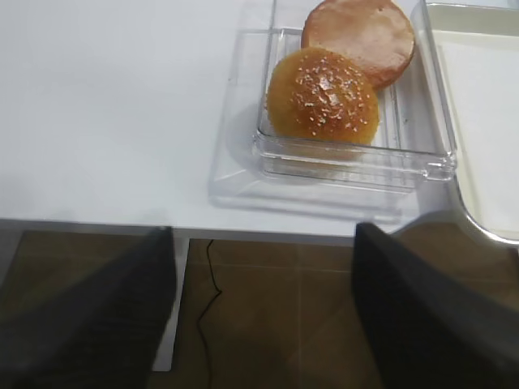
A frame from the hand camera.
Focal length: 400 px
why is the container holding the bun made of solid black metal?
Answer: it isn't black metal, it's clear and see-through like plastic.
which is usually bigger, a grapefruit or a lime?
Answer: a grapefruit
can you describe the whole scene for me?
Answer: a clear plastic container sits on a white surface, holding a shiny golden-brown bun top and a flat, round pinkish-tan piece. part of a cream-coloured tray or board is at the right edge. two blurry dark gripper fingers reach in from the bottom, over a brownish area below the white surface.
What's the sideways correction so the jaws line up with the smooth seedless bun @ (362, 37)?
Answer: 89 millimetres right
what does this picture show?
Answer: it shows a robot gripper near a clear container with a shiny brown bun top and a flat round piece in it, on a white surface.
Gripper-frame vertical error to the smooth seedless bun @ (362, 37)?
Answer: 56 millimetres up
